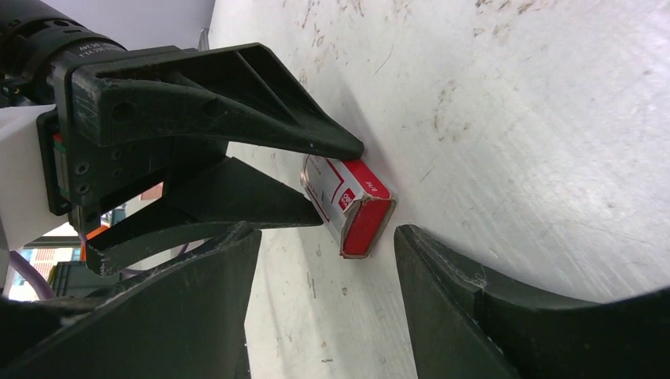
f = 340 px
| pixel (328, 240) depth beyond pixel (127, 134) (millimeters) | 96 |
| distance camera to pixel (67, 219) (millimeters) | 155 |
| range to pixel (454, 159) (millimeters) | 134 |
| depth to pixel (339, 286) (millimeters) | 200 |
| camera-to-pixel (234, 40) distance (millimeters) | 477 |
| estimated depth of pixel (388, 307) (millimeters) | 162 |
